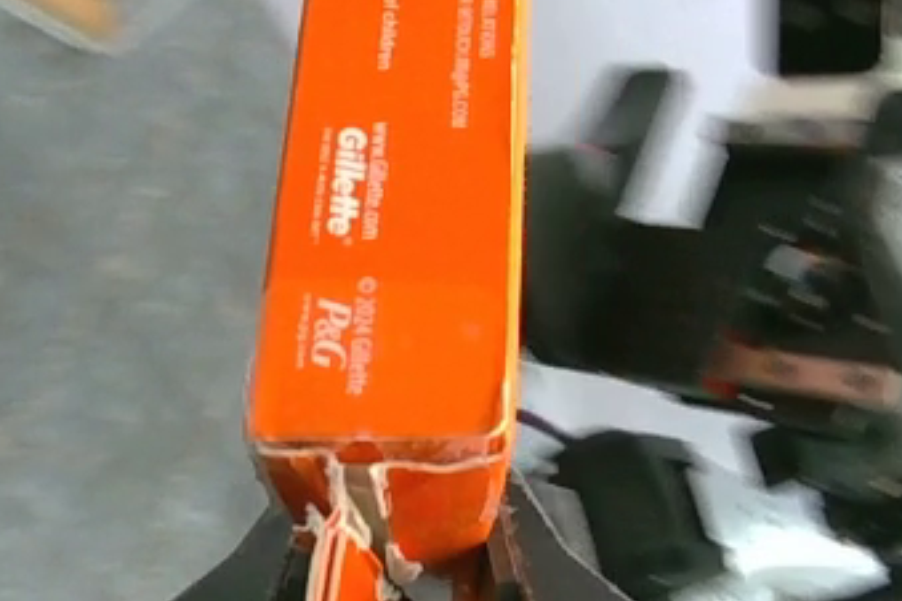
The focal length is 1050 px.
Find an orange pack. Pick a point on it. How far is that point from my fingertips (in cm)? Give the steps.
Where the fingertips would meet: at (408, 491), depth ≈ 14.9 cm
Orange pack: at (384, 376), depth ≈ 9.2 cm
Ahead = object depth - fingertip depth = 9.2 - 14.9 = -5.7 cm
Right of the fingertips ≈ -0.1 cm
Down from the fingertips ≈ -1.7 cm
Distance = sqrt(ahead^2 + right^2 + down^2) = sqrt((-5.7)^2 + (-0.1)^2 + (-1.7)^2) = 5.9 cm
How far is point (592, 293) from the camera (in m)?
0.290
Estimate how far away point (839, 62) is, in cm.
31.9
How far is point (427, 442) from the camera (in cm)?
8.9
